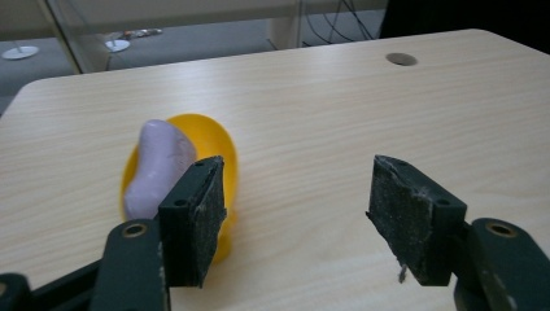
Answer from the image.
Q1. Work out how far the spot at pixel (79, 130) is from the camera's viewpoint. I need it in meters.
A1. Maybe 0.297 meters.

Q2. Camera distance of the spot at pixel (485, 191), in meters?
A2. I'd say 0.250 meters.

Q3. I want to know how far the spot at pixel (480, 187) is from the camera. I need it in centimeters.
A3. 25.4 centimeters or so.

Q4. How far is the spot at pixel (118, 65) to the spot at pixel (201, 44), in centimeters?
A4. 67.4 centimeters or so.

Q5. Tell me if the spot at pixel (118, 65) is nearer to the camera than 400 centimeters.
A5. yes

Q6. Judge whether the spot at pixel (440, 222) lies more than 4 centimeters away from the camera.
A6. yes

